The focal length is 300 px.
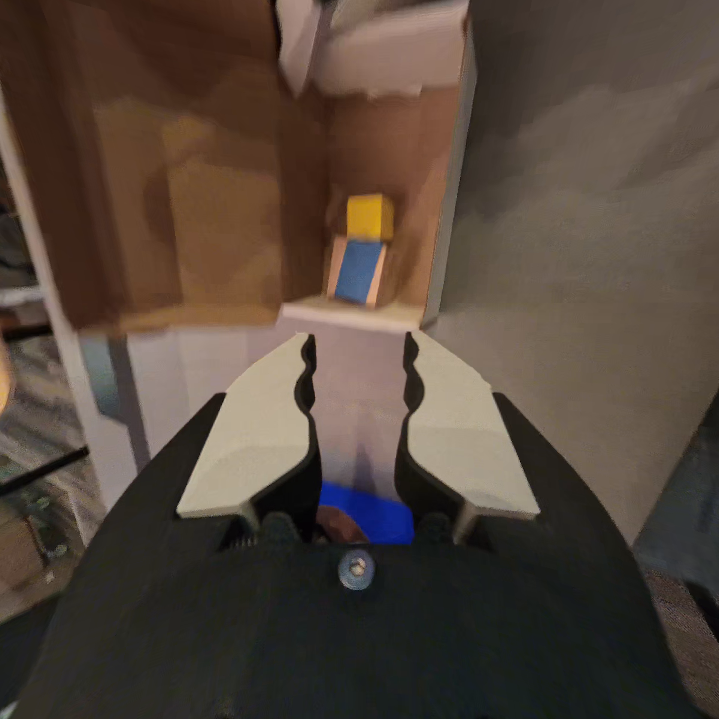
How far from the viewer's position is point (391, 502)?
0.997 feet

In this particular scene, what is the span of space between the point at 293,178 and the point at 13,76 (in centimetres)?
12.6

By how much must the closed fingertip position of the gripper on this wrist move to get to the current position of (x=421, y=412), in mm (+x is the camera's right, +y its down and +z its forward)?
(17, 25, -59)

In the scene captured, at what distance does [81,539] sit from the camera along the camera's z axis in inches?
112.46

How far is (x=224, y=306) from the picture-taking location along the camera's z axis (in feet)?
0.656

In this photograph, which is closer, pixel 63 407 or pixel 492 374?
pixel 492 374

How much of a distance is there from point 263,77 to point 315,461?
8.50 inches

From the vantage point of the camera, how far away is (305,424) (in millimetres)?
80

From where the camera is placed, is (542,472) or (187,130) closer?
(542,472)

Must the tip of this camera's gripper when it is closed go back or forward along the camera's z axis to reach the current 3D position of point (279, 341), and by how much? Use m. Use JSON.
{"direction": "forward", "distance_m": 0.163}

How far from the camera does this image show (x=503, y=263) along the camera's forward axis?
206 mm

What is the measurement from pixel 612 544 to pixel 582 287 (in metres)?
0.186

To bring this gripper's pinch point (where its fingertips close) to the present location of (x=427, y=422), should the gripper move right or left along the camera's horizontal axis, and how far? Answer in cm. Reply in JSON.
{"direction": "right", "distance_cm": 1.8}

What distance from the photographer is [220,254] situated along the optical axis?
0.626 ft

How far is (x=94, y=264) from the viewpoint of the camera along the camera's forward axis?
0.157 meters

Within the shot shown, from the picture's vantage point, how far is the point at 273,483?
2.59 inches

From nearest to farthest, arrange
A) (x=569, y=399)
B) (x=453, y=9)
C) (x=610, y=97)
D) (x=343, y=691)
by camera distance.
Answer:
1. (x=343, y=691)
2. (x=453, y=9)
3. (x=610, y=97)
4. (x=569, y=399)

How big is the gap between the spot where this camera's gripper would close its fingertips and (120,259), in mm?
143

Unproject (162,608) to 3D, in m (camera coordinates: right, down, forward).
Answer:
(-0.029, 0.037, 0.045)

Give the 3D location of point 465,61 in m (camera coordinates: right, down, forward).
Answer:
(0.051, -0.143, 0.144)

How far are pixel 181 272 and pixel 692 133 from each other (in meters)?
0.288

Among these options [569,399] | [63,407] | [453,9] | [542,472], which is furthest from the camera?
[63,407]

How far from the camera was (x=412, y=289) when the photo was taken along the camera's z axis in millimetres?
235

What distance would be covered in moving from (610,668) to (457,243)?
0.217 m

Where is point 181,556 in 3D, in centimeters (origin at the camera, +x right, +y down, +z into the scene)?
(-3.2, 3.5, 5.4)

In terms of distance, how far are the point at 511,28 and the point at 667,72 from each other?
0.083 m

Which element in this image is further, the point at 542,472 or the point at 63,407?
the point at 63,407
